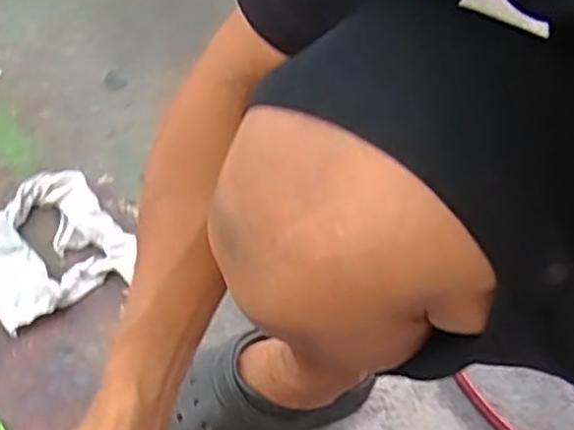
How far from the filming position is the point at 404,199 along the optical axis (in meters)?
0.222

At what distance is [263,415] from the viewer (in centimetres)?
58.7

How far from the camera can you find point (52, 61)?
1.044 m

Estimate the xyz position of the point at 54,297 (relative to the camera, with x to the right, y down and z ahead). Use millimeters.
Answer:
(-247, 88, 692)

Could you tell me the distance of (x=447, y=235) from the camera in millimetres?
222

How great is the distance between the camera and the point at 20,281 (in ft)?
2.307

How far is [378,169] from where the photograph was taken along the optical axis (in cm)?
22.5

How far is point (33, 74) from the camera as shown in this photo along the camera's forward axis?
100.4cm

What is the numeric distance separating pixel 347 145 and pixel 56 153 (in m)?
0.745

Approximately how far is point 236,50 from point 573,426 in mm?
510

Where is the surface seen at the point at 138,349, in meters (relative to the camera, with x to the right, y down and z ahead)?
(-0.091, 0.083, 0.406)

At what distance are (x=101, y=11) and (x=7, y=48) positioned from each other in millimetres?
194

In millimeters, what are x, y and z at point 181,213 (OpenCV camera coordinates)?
(-65, -1, 415)

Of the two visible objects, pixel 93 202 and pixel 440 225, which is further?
pixel 93 202

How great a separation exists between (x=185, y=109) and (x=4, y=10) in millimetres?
870

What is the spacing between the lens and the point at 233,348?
0.627 metres

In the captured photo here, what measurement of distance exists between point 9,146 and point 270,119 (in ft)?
2.446

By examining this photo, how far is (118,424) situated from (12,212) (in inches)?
18.05

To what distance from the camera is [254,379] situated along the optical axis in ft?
1.931
